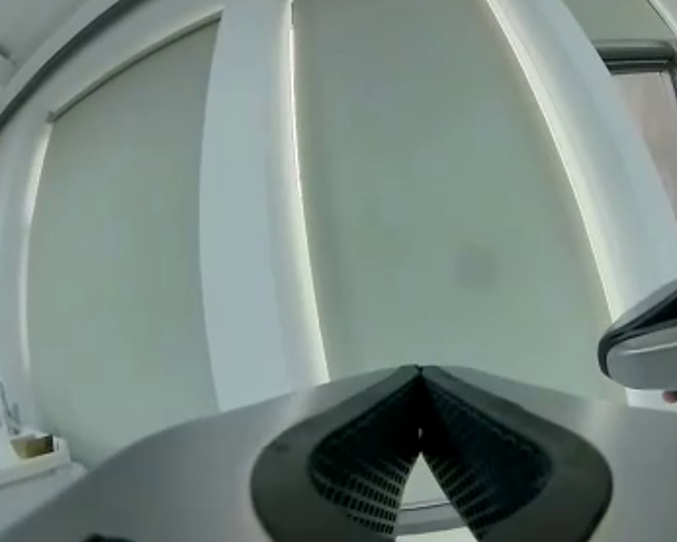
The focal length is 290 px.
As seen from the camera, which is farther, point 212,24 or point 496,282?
point 212,24

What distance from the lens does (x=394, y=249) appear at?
2.415ft

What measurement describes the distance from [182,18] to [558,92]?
1.550 m

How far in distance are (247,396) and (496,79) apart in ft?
3.497

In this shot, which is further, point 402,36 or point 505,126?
point 402,36

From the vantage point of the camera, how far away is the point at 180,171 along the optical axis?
98.7cm

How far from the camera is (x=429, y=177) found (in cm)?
71.7

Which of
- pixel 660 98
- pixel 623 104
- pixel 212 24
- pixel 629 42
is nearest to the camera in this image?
pixel 623 104

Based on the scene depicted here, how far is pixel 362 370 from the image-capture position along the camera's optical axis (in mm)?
747

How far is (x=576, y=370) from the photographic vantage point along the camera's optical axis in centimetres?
57.1

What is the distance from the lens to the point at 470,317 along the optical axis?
66.5cm

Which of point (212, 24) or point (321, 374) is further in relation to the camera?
point (212, 24)

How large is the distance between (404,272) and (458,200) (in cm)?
23.5

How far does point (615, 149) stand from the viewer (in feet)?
1.345

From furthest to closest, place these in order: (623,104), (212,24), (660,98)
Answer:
1. (212,24)
2. (660,98)
3. (623,104)

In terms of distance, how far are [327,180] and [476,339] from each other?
576 millimetres

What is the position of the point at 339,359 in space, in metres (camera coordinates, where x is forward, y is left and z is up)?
(0.767, 0.002, -0.226)

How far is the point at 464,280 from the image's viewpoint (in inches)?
26.56

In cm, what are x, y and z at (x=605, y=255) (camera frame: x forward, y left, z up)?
(53.4, -64.2, 1.8)

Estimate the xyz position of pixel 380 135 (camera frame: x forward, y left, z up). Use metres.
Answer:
(0.770, -0.107, 0.379)

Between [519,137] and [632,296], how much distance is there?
1.663 ft

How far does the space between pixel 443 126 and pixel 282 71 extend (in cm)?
54.5

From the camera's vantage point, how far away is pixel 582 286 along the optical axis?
1.890 feet
